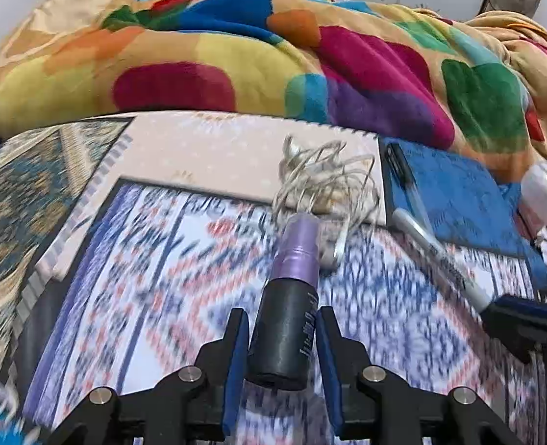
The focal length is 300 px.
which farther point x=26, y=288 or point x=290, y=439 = point x=26, y=288
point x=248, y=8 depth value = 12.5 inches
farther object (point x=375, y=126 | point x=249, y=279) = point x=375, y=126
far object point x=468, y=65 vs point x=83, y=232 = point x=468, y=65
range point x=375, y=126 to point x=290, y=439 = 11.4 inches
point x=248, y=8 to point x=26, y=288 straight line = 15.1 inches
